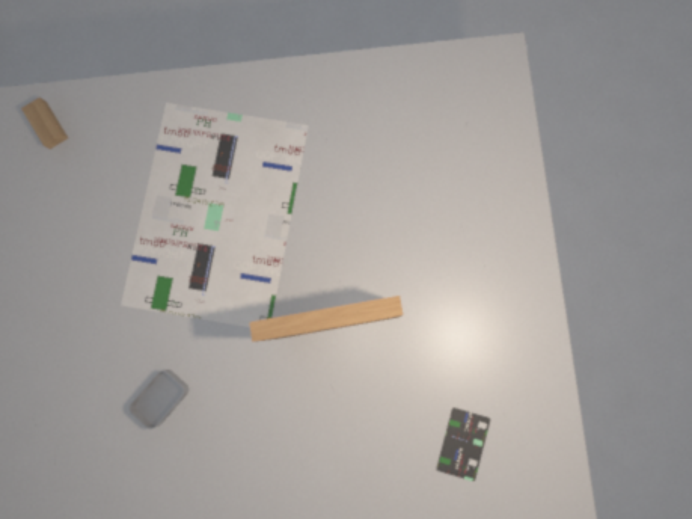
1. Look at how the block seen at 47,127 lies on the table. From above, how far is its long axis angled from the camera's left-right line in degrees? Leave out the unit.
57
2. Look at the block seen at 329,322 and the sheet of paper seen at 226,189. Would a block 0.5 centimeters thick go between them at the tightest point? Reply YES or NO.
YES.
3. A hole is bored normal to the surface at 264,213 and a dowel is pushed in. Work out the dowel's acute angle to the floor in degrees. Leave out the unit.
90
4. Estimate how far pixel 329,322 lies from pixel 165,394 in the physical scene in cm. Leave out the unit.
29.6
